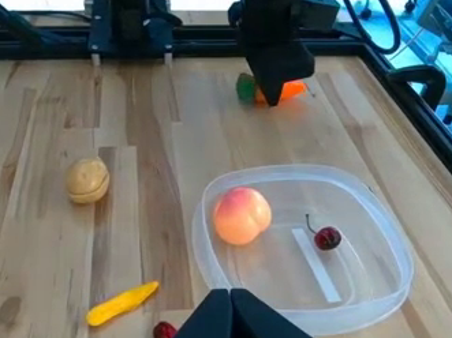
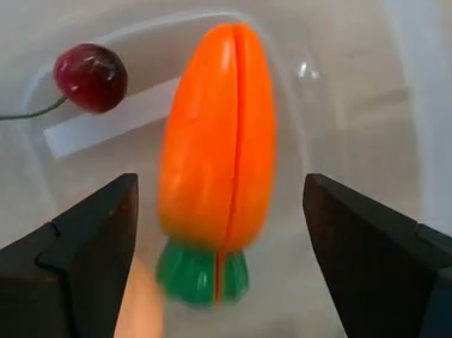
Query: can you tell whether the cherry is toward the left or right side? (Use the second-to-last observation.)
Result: Right
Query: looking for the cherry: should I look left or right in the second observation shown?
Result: Left
